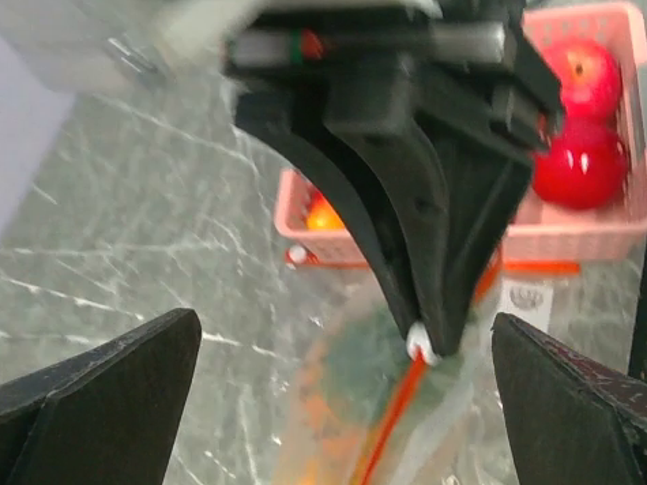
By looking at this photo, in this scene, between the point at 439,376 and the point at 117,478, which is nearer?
the point at 117,478

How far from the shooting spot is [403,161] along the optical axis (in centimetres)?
13.2

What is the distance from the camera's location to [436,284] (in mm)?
175

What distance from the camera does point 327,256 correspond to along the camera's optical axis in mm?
488

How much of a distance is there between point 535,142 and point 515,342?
0.256ft

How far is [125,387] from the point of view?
10.9cm

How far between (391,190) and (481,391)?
320mm

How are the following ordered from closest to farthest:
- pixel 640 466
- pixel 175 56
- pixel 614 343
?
pixel 640 466
pixel 175 56
pixel 614 343

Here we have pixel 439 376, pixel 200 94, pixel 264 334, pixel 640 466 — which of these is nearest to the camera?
pixel 640 466

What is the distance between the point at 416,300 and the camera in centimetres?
19.9

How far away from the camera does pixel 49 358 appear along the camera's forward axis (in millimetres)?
579

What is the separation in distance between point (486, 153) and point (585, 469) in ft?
0.340

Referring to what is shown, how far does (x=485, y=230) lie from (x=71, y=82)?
137mm

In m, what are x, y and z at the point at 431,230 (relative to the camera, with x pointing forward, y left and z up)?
(0.156, -0.032, 0.003)

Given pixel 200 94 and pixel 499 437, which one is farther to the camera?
pixel 200 94

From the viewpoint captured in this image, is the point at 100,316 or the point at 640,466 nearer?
the point at 640,466

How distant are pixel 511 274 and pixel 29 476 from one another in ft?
1.373

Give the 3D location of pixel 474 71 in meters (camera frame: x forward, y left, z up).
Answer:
(0.133, -0.038, 0.043)

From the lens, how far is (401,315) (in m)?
0.200

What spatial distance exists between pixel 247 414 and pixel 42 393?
16.09 inches

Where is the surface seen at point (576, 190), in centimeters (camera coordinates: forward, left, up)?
(40.4, -19.9, 4.1)

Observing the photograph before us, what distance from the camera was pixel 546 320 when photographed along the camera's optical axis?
40.9 cm

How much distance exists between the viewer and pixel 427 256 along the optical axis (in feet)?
0.545
